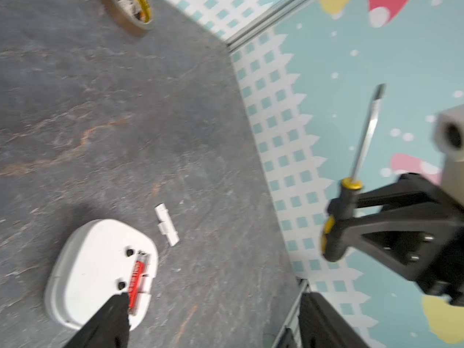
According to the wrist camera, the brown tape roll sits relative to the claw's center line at 5 inches up.
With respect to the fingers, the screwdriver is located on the right.
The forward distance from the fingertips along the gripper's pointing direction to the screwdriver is 4 inches.
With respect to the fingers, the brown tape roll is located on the left.
